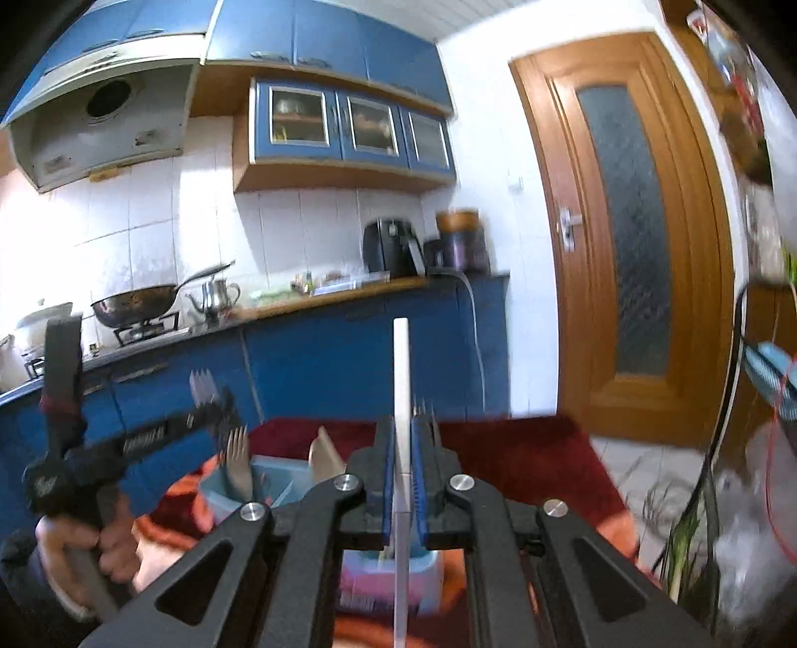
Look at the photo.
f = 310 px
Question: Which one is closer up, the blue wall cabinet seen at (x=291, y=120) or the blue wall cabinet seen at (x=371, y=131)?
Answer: The blue wall cabinet seen at (x=291, y=120)

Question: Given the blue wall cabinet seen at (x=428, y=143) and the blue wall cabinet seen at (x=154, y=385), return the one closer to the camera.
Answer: The blue wall cabinet seen at (x=154, y=385)

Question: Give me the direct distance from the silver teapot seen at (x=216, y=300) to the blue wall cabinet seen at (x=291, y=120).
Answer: 29.5 inches

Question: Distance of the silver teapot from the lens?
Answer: 39.0 inches

